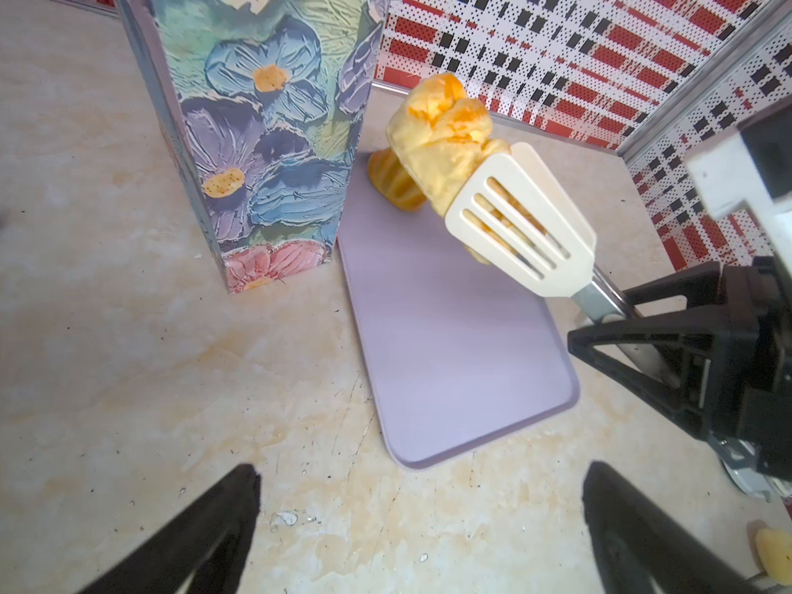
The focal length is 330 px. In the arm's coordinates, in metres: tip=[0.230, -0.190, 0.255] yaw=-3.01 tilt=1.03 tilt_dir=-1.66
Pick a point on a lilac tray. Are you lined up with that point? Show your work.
Lilac tray: at (471, 374)
Going straight down, the gripper lands at: (324, 496)
Gap right in the image ≈ 0.152 m
Gap up in the image ≈ 0.115 m
Image right, in the arm's axes = (cos(yaw), sin(yaw)) = (cos(-3.01), sin(-3.01)) = (-0.991, -0.131)
Image up, in the arm's axes = (-sin(yaw), cos(yaw)) = (0.131, -0.991)
Move = gap right × image right + gap up × image up = 0.152 × (-0.991, -0.131) + 0.115 × (0.131, -0.991) = (-0.136, -0.134) m
New position = tip + move = (0.230, -0.190) + (-0.136, -0.134) = (0.094, -0.324) m
Distance to move = √((-0.136)² + (-0.134)²) = 0.191 m
Lined up (within 0.02 m)? 0.191 ≥ 0.02, so no
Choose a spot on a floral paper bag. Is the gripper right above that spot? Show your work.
Floral paper bag: at (257, 71)
Going straight down, the gripper lands at: (324, 496)
Gap right in the image ≈ -0.081 m
Gap up in the image ≈ 0.175 m
Image right, in the arm's axes = (cos(yaw), sin(yaw)) = (cos(-3.01), sin(-3.01)) = (-0.991, -0.131)
Image up, in the arm's axes = (-sin(yaw), cos(yaw)) = (0.131, -0.991)
Move = gap right × image right + gap up × image up = -0.081 × (-0.991, -0.131) + 0.175 × (0.131, -0.991) = (0.103, -0.163) m
New position = tip + move = (0.230, -0.190) + (0.103, -0.163) = (0.333, -0.353) m
Distance to move = √(0.103² + (-0.163)²) = 0.193 m
Lined up (within 0.02 m)? 0.193 ≥ 0.02, so no
